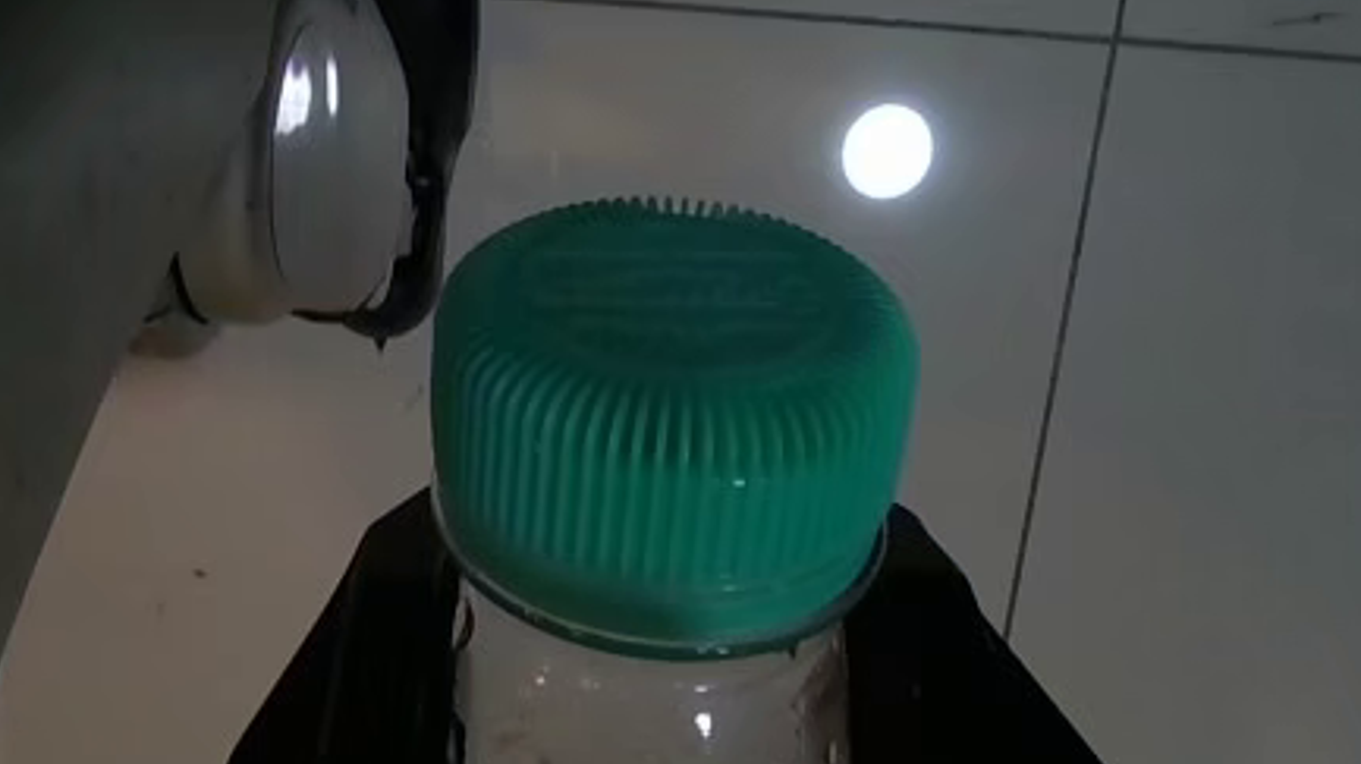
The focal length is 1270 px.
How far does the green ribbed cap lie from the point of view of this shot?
7 cm.
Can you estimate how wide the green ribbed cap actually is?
3 cm.
